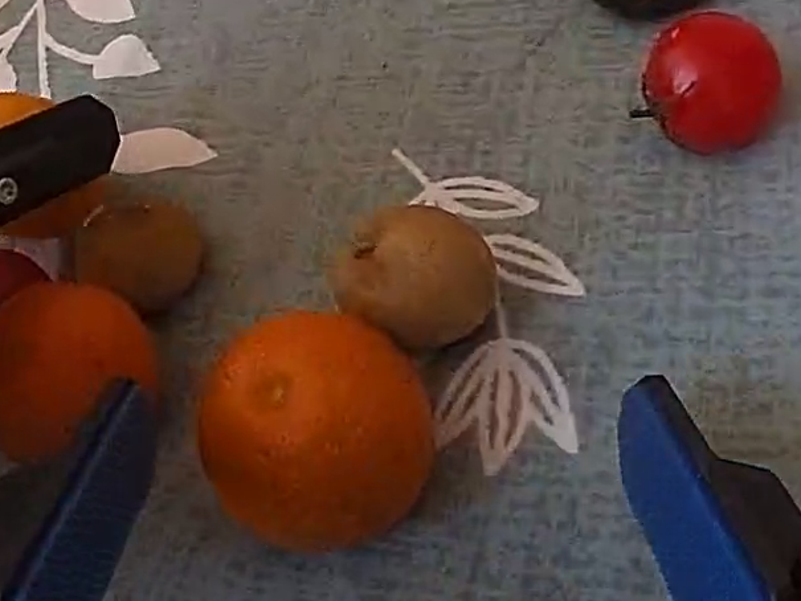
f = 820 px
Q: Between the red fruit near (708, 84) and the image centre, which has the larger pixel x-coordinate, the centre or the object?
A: The object
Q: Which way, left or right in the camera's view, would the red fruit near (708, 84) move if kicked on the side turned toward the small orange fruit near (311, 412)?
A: Right
